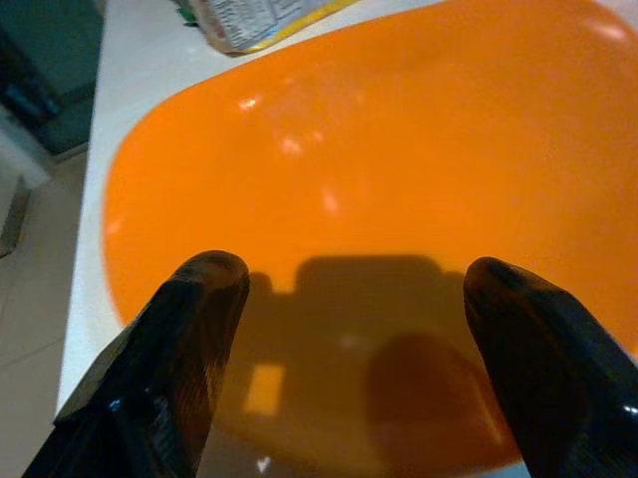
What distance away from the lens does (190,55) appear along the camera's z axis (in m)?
0.323

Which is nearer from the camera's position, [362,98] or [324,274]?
[324,274]

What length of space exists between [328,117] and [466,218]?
0.285 ft

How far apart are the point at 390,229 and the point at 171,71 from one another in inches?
10.05

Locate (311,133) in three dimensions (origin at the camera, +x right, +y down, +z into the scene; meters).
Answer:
(-0.005, -0.050, 0.192)

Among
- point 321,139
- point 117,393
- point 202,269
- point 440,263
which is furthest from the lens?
point 321,139

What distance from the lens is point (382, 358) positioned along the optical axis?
115 mm

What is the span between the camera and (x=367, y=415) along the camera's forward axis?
4.13 inches

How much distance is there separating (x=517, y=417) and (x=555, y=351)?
0.020 metres

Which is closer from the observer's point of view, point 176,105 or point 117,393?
point 117,393

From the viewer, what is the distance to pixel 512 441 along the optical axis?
0.089 metres

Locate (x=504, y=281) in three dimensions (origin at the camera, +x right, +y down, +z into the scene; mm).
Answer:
(36, 8, 81)

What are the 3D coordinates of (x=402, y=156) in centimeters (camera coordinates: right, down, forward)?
(3.3, -3.4, 17.0)

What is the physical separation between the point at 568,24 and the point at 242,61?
19.4 cm

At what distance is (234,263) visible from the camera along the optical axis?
0.317 ft

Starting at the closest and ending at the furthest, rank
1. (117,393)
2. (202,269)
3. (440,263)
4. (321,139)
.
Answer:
(117,393) → (202,269) → (440,263) → (321,139)

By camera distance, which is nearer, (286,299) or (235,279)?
(235,279)

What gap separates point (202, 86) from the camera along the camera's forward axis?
8.21 inches

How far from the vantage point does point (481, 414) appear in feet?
0.307

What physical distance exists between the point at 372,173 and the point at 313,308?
64 mm

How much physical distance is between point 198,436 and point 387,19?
0.198 meters

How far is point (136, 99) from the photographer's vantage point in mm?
306

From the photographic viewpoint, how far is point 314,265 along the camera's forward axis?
0.148 m
